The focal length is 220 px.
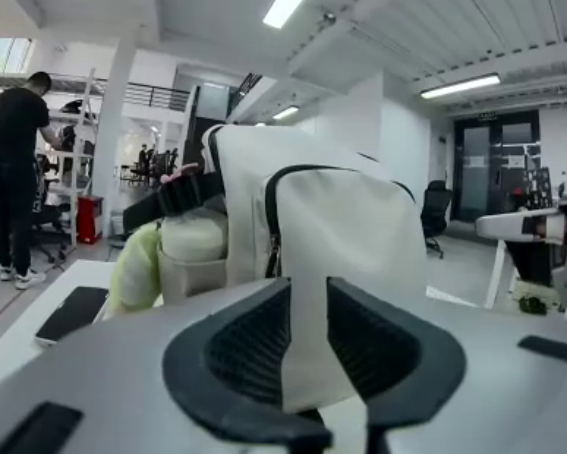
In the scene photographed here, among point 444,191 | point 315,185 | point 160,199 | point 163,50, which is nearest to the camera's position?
point 160,199

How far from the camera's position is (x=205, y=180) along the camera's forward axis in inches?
7.62

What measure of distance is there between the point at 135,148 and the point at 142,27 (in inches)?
195.71

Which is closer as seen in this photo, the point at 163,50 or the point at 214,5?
the point at 214,5

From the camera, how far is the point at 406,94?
2.935 meters

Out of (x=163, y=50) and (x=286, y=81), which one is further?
(x=286, y=81)

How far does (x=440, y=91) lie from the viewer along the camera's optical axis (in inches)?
88.50

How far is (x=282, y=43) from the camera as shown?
236.4 centimetres

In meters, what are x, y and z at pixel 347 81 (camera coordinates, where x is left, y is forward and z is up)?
(-1.094, 3.152, 2.482)

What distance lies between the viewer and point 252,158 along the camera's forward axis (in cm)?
22.4

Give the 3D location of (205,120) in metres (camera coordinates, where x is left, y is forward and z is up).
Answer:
(2.467, 6.142, 3.160)

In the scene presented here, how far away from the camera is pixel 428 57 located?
208.3 centimetres

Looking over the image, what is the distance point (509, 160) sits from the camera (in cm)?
295.7

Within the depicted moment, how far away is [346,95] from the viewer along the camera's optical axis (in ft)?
11.216

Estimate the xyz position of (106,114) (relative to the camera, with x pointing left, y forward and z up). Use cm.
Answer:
(232.0, 221.6, 128.6)

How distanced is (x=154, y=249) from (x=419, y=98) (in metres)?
4.478

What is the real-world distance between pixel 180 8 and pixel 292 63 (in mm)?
1759

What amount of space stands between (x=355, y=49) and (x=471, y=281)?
10.783 feet

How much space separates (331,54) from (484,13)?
2035 mm

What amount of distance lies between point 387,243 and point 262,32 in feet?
10.377

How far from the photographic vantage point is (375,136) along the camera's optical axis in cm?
298.3

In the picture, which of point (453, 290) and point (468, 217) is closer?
point (453, 290)

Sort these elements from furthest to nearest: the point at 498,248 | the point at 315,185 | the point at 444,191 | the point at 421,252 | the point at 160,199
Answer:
the point at 444,191, the point at 498,248, the point at 421,252, the point at 315,185, the point at 160,199
